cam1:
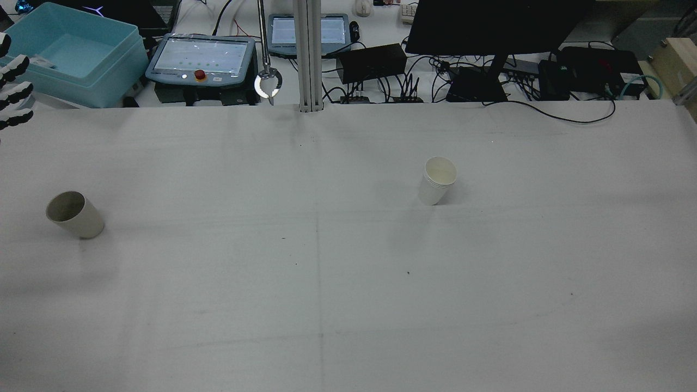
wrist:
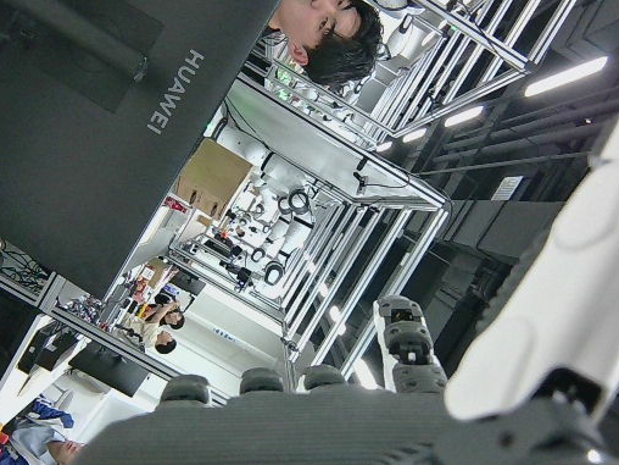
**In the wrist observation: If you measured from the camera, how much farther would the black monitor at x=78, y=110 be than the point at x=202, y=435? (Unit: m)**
0.570 meters.

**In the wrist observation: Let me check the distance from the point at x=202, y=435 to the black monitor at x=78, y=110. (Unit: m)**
0.653 meters.

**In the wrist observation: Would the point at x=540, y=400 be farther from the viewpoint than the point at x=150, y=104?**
No.

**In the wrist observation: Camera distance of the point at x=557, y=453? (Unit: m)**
0.084 meters.

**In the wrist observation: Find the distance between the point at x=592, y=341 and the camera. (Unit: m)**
0.095 meters.

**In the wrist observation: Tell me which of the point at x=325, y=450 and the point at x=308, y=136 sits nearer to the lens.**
The point at x=325, y=450.

